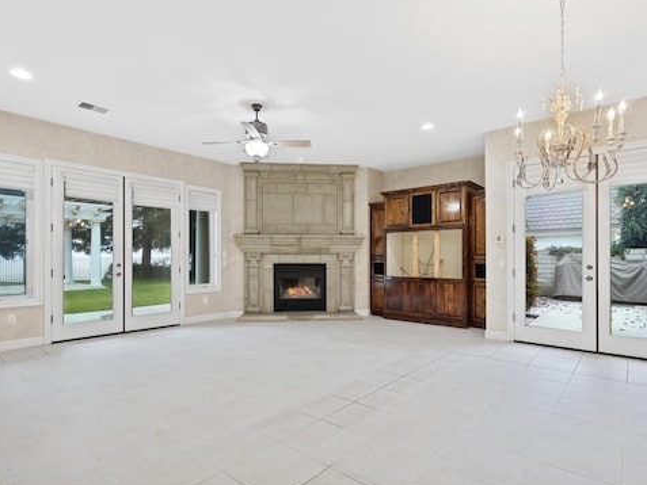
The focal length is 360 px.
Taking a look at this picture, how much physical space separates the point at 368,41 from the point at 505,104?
2.35m

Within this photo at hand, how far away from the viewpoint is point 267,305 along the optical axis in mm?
7525

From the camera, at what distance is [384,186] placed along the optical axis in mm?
8459

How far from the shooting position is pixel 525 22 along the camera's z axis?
10.1 ft

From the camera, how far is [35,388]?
336 cm

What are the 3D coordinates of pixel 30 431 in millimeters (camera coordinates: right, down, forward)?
(-2123, 1372, 2518)

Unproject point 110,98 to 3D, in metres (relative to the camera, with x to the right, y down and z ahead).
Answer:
(-2.63, -1.77, 4.50)

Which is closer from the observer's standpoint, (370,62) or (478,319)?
(370,62)

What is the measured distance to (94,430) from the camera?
254 cm

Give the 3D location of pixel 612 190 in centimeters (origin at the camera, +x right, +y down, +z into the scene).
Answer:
(367, -65, 463)

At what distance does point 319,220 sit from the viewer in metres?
7.77

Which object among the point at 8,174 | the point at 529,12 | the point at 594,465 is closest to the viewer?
the point at 594,465

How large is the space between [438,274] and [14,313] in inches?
271

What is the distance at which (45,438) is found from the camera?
2.42m

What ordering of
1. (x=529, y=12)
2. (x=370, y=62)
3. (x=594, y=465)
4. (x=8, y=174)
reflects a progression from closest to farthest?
1. (x=594, y=465)
2. (x=529, y=12)
3. (x=370, y=62)
4. (x=8, y=174)

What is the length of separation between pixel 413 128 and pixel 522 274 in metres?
2.73

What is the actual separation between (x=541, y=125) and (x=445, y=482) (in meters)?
4.97

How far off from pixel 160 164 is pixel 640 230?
724 centimetres

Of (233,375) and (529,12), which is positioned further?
(233,375)

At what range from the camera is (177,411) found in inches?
113

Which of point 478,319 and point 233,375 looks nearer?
point 233,375

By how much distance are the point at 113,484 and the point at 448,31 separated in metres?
4.08

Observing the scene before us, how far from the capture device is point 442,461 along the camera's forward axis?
7.01 feet
